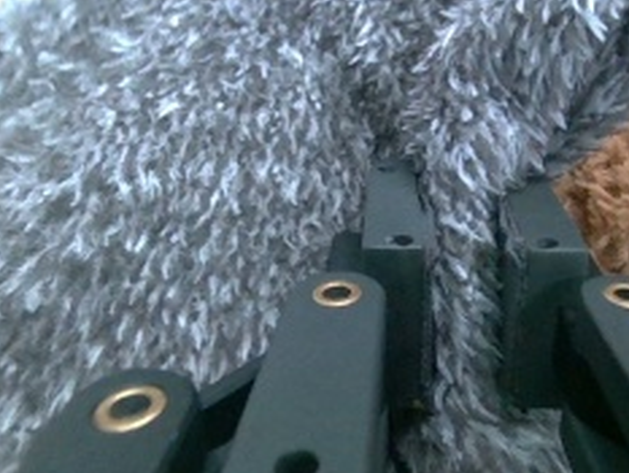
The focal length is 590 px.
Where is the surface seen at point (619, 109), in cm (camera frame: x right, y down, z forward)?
(5.7, -2.4, 10.2)

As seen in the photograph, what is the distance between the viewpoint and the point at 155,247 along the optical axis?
0.436 feet

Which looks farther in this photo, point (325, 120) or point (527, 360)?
point (325, 120)

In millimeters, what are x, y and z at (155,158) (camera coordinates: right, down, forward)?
(-36, -18, 143)

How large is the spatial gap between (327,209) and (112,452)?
0.246ft

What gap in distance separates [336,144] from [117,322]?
5.8 cm

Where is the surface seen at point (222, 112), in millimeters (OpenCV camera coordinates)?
(-21, -30, 145)

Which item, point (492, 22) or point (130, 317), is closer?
point (492, 22)

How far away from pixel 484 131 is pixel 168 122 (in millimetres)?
83

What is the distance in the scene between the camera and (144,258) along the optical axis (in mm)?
132

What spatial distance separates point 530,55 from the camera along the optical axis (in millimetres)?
95

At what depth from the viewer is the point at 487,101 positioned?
0.097 m

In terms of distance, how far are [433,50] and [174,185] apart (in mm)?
66

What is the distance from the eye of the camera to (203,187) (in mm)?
136

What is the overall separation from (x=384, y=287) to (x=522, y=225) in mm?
23

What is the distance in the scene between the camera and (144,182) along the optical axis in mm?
140

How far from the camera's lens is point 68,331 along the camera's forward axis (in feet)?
0.422

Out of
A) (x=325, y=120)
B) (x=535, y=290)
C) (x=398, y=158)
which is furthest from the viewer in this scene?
(x=325, y=120)

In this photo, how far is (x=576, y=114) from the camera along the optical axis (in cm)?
10.2

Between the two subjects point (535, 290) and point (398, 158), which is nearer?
point (535, 290)

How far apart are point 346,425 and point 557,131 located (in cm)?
7.1

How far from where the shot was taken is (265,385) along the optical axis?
63 millimetres

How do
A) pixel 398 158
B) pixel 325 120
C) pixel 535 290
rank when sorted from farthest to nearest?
1. pixel 325 120
2. pixel 398 158
3. pixel 535 290
